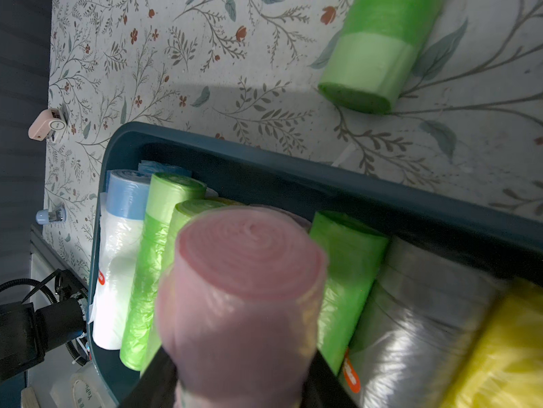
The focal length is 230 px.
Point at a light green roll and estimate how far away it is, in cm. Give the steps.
Pixel: (388, 27)
Edge pixels: (342, 30), (414, 63)
Size in the image = sqrt((414 - 342)^2 + (63 - 30)^2) = 79 px
Physical size: about 4.1 cm
Depth = focal length * physical size / size in the image = 230 * 4.1 / 79 = 11.9 cm
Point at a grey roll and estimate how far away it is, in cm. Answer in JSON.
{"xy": [433, 296], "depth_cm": 10.6}
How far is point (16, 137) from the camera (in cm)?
50.3
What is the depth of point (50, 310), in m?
0.355
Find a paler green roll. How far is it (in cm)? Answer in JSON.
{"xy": [354, 245], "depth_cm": 12.4}
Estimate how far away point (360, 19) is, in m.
0.122
